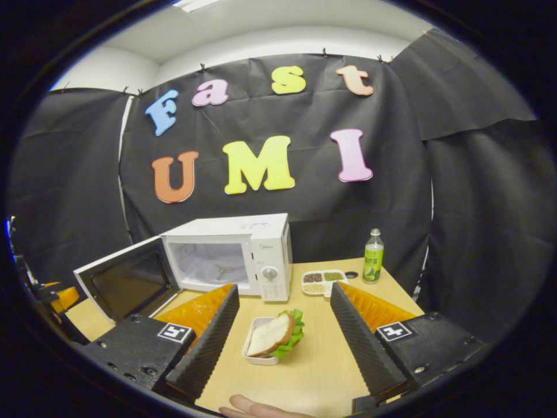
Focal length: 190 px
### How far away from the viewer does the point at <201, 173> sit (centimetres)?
86.9 cm

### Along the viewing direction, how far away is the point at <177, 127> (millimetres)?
830 mm

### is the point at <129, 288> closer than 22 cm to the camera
No

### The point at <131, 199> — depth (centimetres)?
85.1 cm

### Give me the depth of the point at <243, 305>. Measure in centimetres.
49.0 cm

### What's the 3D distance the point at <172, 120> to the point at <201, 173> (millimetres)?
433 mm

